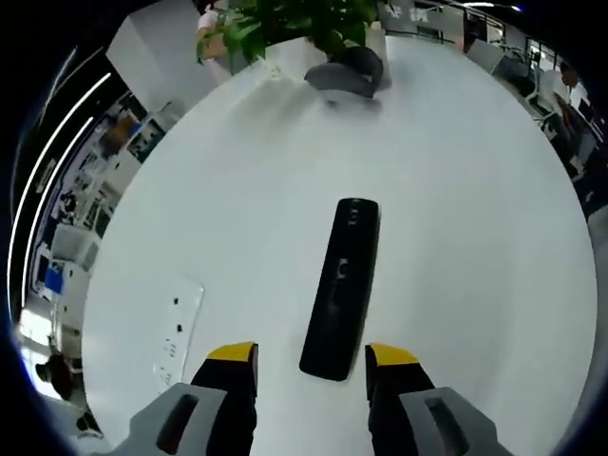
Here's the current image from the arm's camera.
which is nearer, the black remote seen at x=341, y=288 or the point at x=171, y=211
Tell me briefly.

That's the black remote seen at x=341, y=288.

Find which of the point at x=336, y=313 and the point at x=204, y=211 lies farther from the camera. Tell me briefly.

The point at x=204, y=211 is further away.

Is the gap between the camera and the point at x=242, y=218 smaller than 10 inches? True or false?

True.

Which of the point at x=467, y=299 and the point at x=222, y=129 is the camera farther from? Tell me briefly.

The point at x=222, y=129, it's more distant.

